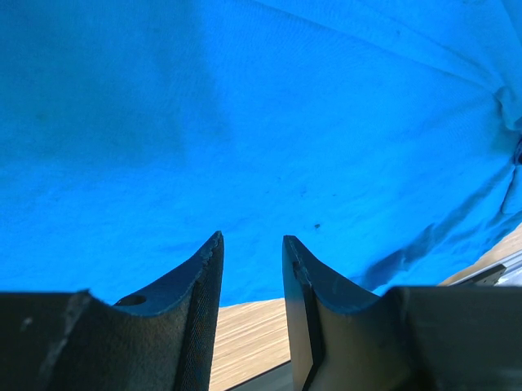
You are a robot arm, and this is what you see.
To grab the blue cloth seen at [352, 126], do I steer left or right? Right.
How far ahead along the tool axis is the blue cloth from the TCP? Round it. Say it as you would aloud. Ten centimetres.
